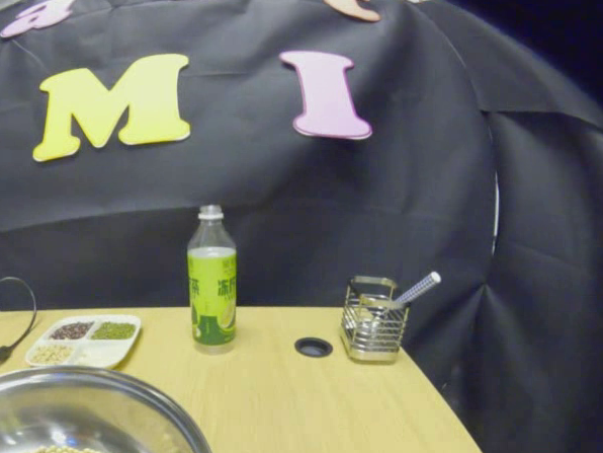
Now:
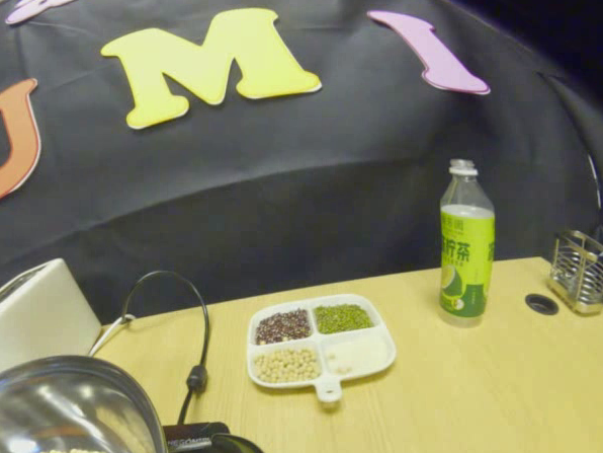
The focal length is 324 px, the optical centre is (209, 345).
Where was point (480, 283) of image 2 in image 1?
[212, 315]
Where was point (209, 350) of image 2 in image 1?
[24, 339]
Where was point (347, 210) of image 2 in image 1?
[179, 247]
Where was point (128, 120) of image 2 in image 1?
[34, 152]
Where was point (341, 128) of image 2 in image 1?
[192, 176]
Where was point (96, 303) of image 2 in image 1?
out of view
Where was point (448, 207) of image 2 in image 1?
[193, 248]
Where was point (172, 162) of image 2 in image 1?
[55, 192]
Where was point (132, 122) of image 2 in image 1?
[36, 155]
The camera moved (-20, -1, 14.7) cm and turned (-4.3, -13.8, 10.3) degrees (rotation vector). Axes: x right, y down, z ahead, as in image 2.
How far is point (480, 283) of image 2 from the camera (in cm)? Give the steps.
Same point in image 1: (212, 315)
Lens distortion: too large to triangulate
Estimated depth ≈ 25.8 cm
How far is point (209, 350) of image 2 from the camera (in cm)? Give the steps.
Same point in image 1: (24, 339)
Lens distortion: too large to triangulate
Estimated depth ≈ 41.2 cm
